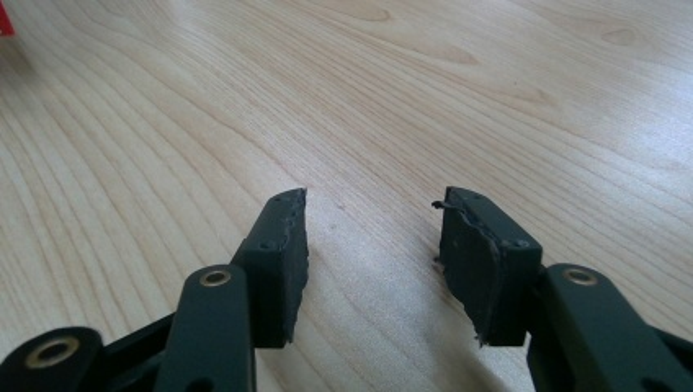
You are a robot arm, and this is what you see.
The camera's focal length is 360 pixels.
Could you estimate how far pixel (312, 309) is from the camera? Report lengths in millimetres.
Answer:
Depth: 103 mm.
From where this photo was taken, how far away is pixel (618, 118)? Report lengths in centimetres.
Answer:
I'd say 14 cm.
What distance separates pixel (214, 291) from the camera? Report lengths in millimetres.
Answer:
It's 61 mm away.
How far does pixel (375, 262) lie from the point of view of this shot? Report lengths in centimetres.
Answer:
11 cm or so.
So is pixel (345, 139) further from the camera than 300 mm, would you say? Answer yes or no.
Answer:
no
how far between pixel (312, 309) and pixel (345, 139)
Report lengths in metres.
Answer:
About 0.06 m apart.
